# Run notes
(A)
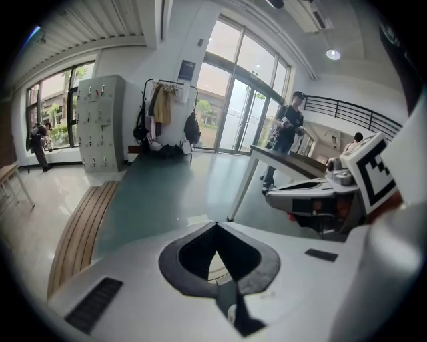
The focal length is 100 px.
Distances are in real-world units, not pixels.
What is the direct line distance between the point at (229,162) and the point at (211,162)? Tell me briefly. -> Just about 2.0ft.
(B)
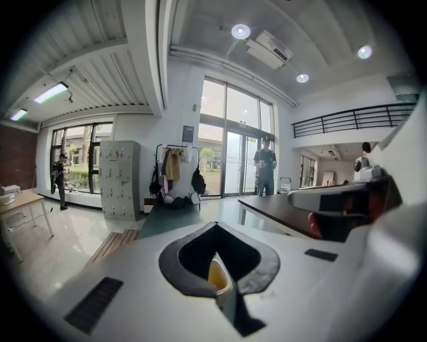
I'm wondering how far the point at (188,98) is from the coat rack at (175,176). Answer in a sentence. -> It's about 7.5ft.
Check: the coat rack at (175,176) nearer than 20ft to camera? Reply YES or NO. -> YES
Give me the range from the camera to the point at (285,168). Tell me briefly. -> 14.2ft, roughly.
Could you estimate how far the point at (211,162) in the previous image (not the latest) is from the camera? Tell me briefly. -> 7.7ft.
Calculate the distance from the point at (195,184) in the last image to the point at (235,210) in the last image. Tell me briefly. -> approx 4.0ft
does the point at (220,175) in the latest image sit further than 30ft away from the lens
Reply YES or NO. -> NO
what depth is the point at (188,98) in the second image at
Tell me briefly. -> Depth: 8.4ft.
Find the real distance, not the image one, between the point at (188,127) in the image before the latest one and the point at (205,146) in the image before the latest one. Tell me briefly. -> About 3.7ft apart.
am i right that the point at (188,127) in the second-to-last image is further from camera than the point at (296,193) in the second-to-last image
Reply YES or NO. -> YES
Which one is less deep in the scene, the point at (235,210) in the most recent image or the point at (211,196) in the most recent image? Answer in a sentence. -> The nearer one is the point at (235,210) in the most recent image.
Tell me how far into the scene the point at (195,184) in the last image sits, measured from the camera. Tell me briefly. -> Depth: 8.0ft.
